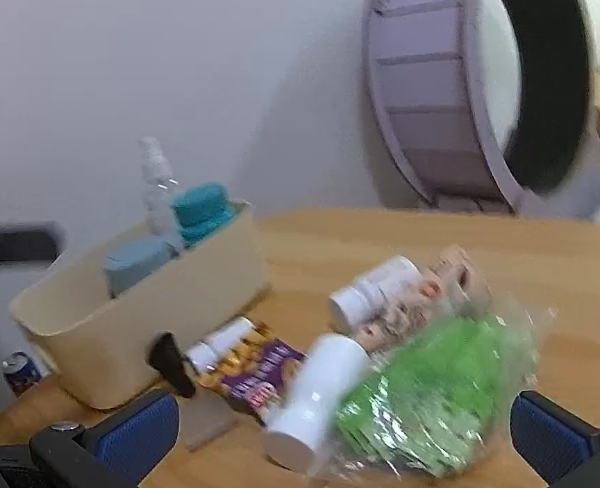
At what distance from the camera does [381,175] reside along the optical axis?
1.41 m

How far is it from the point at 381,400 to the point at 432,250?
0.20 m

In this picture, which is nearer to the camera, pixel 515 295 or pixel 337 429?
pixel 337 429

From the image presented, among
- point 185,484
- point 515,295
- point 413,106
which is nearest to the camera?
point 185,484

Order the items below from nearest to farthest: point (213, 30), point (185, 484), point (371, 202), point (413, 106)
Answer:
1. point (185, 484)
2. point (213, 30)
3. point (413, 106)
4. point (371, 202)

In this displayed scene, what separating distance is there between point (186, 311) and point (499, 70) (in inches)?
61.01

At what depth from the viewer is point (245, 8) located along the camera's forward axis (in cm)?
105.2

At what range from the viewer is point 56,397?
0.36 meters

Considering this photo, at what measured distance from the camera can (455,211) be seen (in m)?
1.29

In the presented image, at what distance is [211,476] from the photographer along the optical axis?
0.830 feet

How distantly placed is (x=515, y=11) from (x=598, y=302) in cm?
152.0

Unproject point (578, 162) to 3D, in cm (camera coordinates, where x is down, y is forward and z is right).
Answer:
(-25.5, 138.6, 83.0)

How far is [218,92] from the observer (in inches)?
41.43

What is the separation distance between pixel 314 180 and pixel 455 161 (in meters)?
0.34

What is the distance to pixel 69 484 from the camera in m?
0.07

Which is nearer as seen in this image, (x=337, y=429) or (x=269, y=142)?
(x=337, y=429)

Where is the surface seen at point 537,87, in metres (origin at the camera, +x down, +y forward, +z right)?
(-0.532, 1.544, 0.780)

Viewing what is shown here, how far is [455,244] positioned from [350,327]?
137mm

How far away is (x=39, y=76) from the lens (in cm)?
81.1

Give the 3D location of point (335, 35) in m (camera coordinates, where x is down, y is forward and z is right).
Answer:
(-0.521, 1.220, 0.080)

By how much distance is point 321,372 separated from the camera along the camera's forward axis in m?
0.26

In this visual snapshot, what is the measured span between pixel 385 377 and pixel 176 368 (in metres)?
0.14
